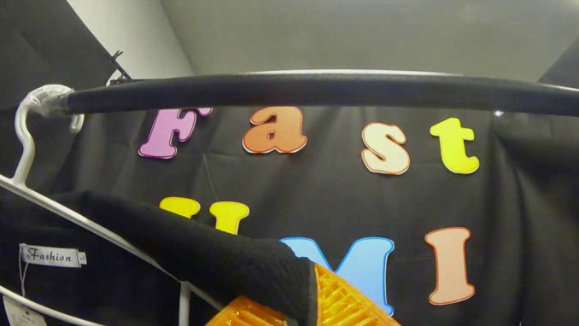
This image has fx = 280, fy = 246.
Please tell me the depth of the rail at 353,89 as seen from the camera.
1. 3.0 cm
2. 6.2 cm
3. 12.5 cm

3.

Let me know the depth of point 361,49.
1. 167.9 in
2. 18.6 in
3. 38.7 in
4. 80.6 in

4.

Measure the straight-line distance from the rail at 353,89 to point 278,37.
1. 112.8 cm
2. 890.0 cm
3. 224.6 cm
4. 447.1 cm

3.

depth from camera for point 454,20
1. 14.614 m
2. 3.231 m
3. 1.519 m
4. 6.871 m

3.

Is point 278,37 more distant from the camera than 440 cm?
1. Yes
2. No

2.

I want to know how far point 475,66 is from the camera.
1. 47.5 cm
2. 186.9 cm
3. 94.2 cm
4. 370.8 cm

2.

